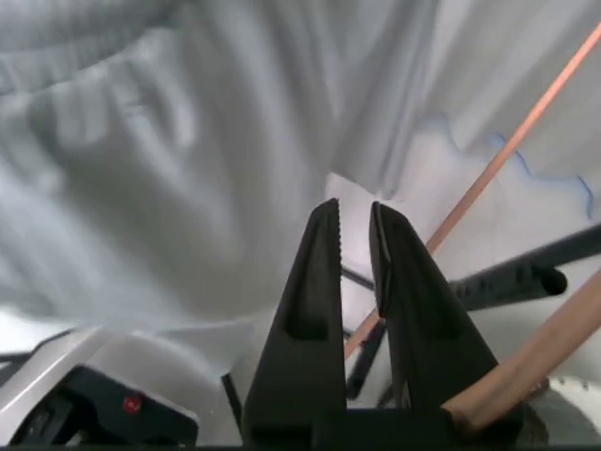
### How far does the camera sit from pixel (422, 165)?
114.4cm.

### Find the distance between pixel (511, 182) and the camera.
112.0cm.

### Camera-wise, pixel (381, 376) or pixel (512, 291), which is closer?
Pixel (512, 291).

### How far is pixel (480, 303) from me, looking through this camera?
44.3cm.

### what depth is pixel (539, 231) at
109.1cm.

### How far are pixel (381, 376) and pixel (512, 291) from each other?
69.2cm.

